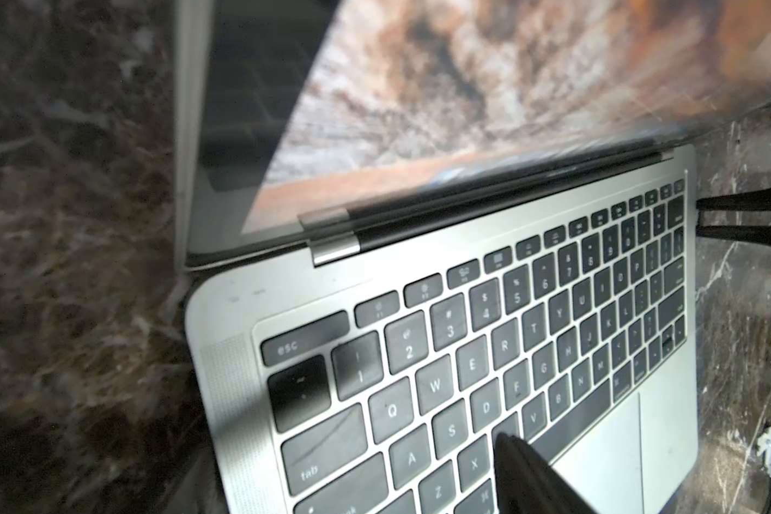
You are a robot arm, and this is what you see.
Input: Question for the scene: gripper goes 10cm ahead in its facing direction — is the laptop still beyond it? Answer yes or no.
Output: No.
Input: How far does the keyboard @ x=518, y=340 sit from the gripper fingertips? Use centimeters. No need to be exact.
Output: Distance is 9cm.
Input: Determine the lateral and vertical displacement of the end effector required to align it with the laptop in the gripper's own frame. Use centimeters. No need to be exact.
Output: Go 3cm right and 2cm up.
